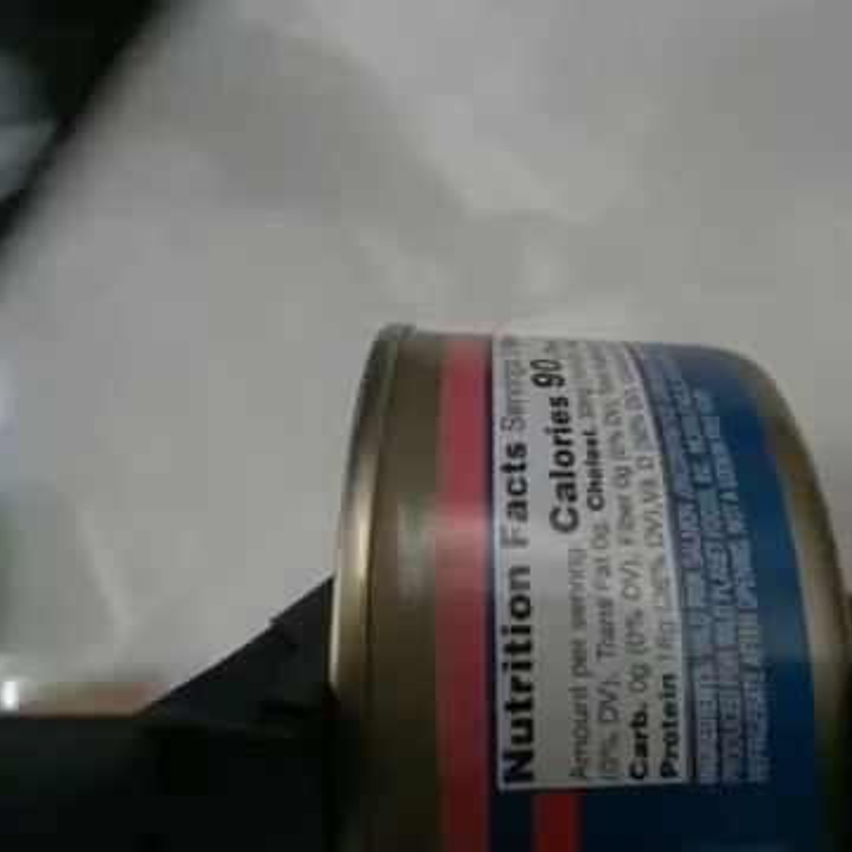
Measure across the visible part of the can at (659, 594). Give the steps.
Actual span: about 4.3 cm
Edges: (336, 587), (842, 598)
Apparent span = sqrt((842 - 336)^2 + (598 - 587)^2) = 506 px
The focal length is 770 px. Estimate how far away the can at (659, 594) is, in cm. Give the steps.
Depth = focal length * actual span / apparent span = 770 * 4.3 / 506 = 6.5 cm
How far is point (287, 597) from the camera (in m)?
0.24
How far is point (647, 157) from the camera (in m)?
0.19
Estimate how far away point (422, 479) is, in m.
0.07
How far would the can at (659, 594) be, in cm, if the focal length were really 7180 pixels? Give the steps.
Depth = focal length * actual span / apparent span = 7180 * 4.3 / 506 = 61.0 cm
